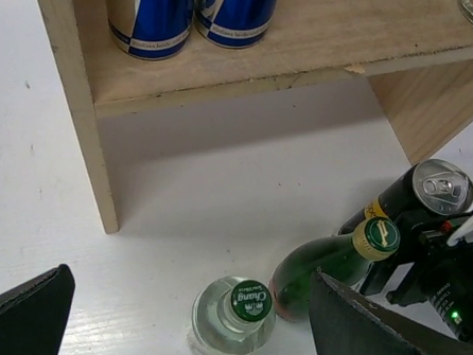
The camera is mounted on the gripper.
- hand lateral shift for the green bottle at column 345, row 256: right: 11 cm
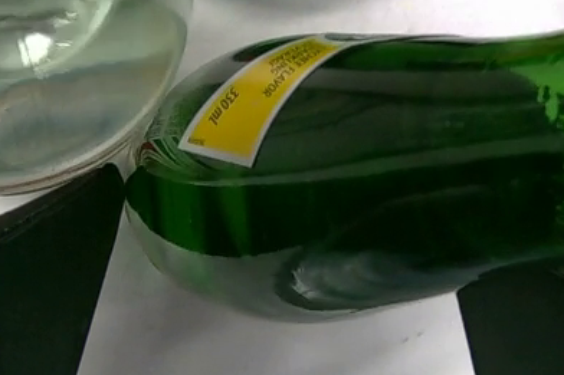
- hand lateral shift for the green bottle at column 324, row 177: right: 1 cm
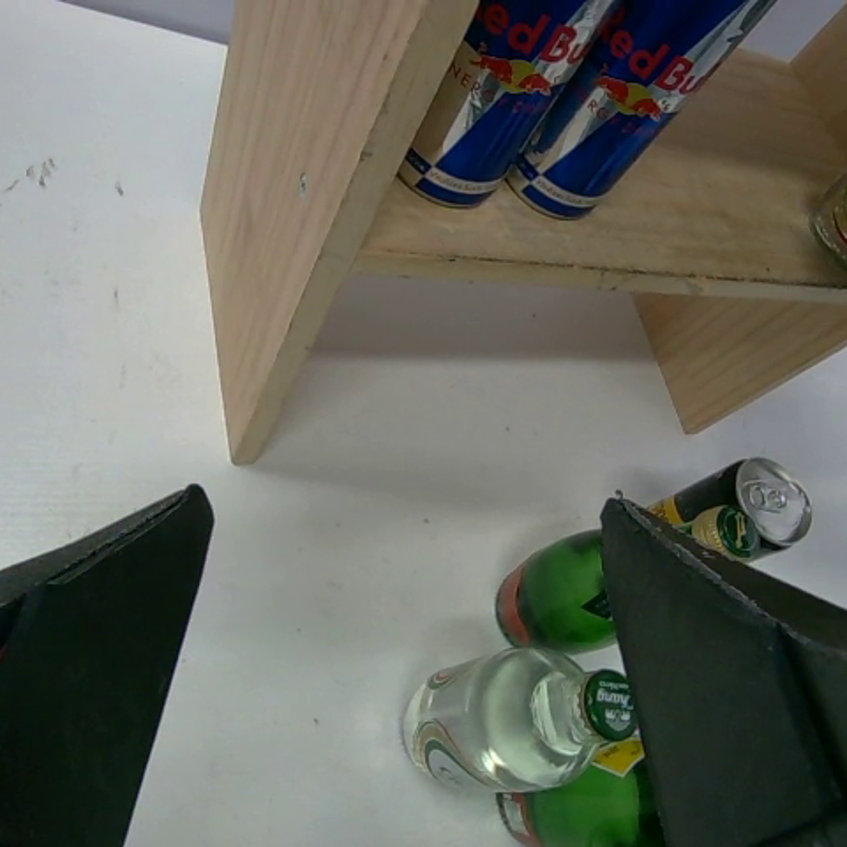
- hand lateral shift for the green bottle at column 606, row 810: right: 9 cm
